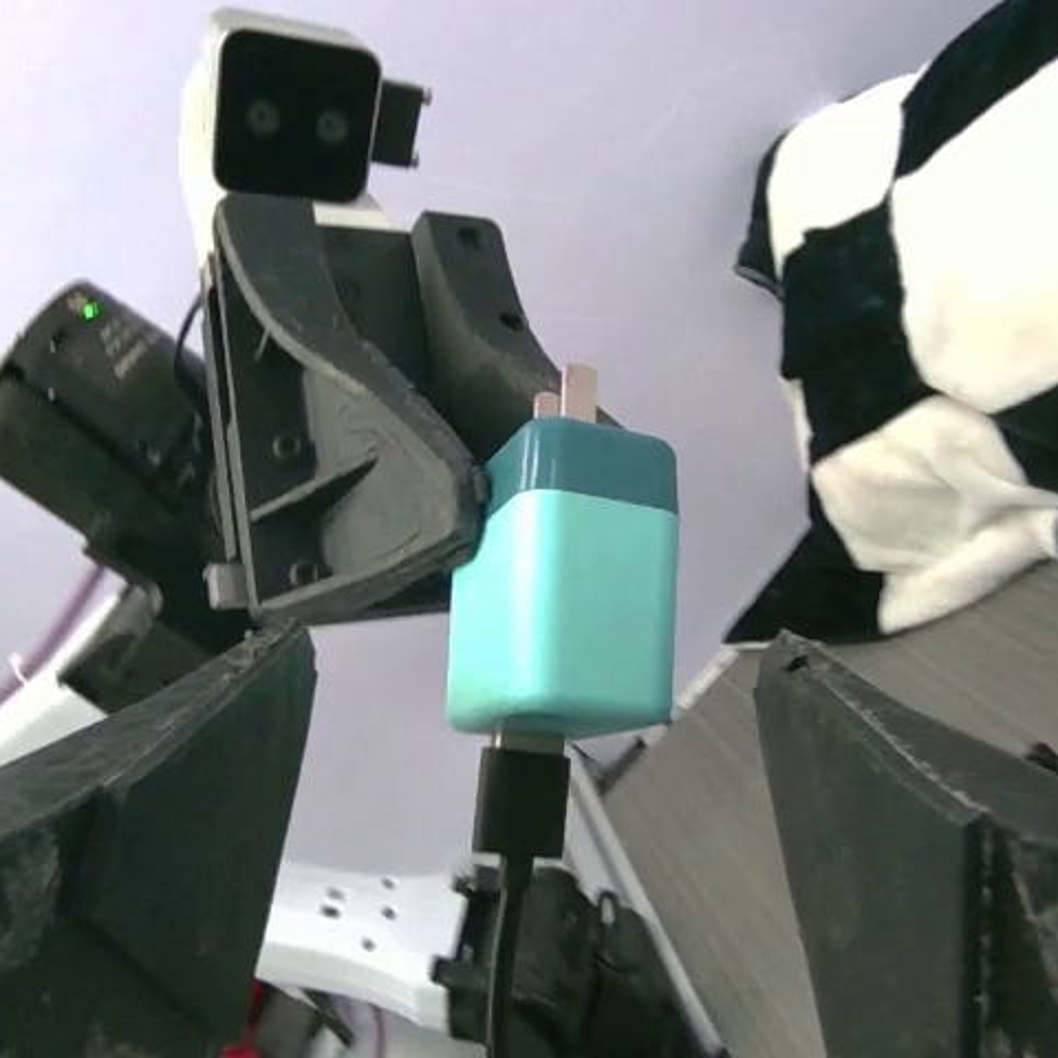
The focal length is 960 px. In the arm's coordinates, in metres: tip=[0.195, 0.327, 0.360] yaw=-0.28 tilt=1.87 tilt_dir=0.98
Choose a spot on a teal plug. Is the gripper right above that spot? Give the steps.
Teal plug: pixel (565, 589)
Spot straight below the gripper: (531, 656)
Offset right in the picture ≈ 0.014 m
Offset up in the picture ≈ -0.006 m (measured in the arm's xy plane; from this camera angle, the point appears above the landing spot)
Picture right, in the arm's axes = (cos(yaw), sin(yaw)) = (cos(-0.28), sin(-0.28)) = (0.961, -0.276)
Picture up, in the arm's axes = (-sin(yaw), cos(yaw)) = (0.276, 0.961)
Move = offset right × picture right + offset up × picture up = 0.014 × (0.961, -0.276) + (-0.006) × (0.276, 0.961) = (0.012, -0.010) m
Target = tip + move = (0.195, 0.327) + (0.012, -0.010) = (0.207, 0.317) m
Length of the move = √(0.012² + (-0.010)²) = 0.016 m
Lined up (within 0.02 m)? 0.016 < 0.02, so yes
